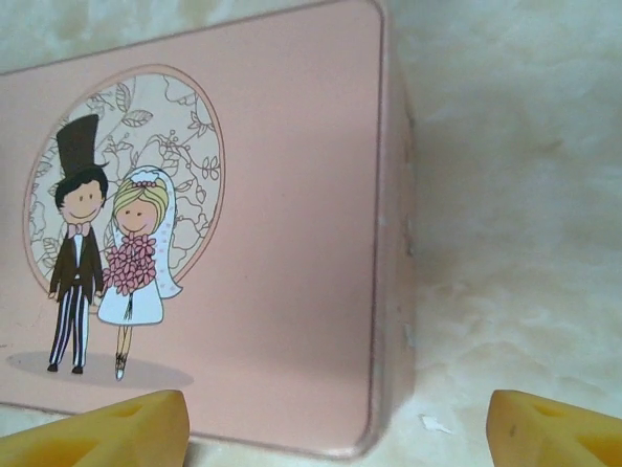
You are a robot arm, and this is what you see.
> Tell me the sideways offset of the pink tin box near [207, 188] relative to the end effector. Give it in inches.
left by 2.1 in
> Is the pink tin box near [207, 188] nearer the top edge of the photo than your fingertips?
yes
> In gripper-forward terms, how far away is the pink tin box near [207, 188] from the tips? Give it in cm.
approx. 9.7 cm
